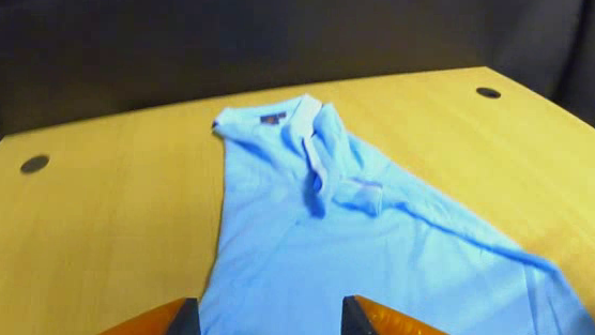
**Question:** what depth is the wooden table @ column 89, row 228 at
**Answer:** I'd say 314 mm.

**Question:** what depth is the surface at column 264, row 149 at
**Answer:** I'd say 417 mm.

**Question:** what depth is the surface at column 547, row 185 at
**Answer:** I'd say 358 mm.

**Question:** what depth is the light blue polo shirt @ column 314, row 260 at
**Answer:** I'd say 286 mm.

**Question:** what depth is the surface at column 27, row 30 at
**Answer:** I'd say 338 mm.

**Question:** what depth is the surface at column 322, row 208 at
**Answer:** I'd say 332 mm.

